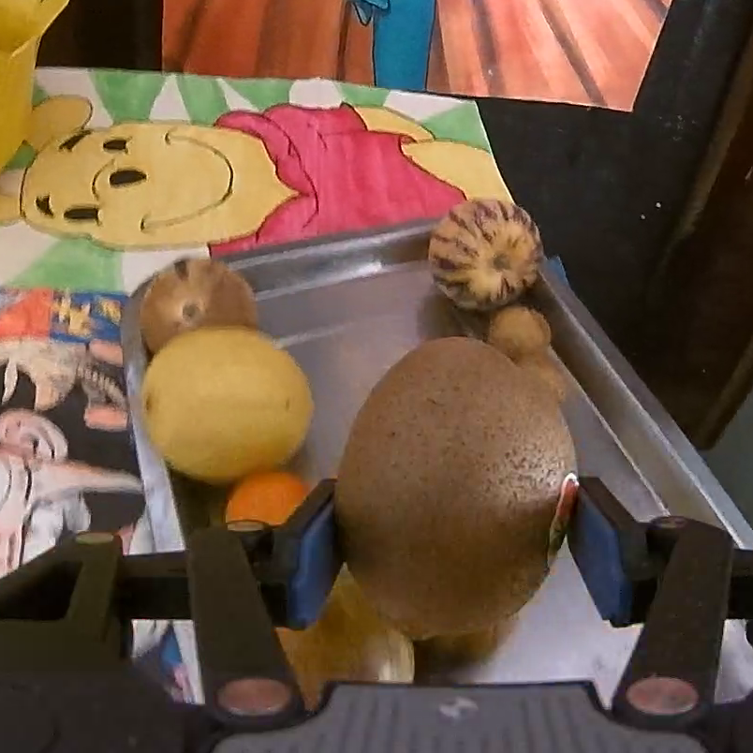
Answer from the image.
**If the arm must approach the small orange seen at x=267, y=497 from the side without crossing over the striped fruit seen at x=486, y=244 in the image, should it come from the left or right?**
Left.

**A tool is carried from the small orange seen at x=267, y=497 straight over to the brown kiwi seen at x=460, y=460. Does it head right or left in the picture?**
Right.

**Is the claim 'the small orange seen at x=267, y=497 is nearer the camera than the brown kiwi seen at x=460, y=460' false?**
Yes.

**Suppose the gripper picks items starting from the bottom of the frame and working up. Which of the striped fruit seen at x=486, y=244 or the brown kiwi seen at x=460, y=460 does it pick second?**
The striped fruit.

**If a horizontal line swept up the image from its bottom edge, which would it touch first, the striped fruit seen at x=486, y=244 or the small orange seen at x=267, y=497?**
The small orange.

